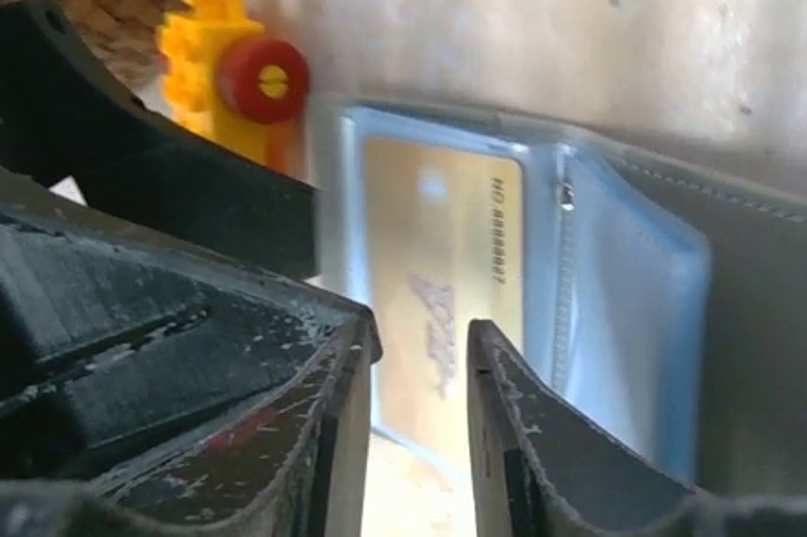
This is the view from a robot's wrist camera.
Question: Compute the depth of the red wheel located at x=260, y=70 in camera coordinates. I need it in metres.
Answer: Approximately 0.243 m

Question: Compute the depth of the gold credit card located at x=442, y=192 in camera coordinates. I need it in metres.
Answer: Approximately 0.189 m

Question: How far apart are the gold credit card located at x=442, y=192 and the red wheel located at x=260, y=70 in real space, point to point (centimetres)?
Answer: Approximately 8.8 cm

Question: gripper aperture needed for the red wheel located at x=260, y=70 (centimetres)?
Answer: Approximately 2.8 cm

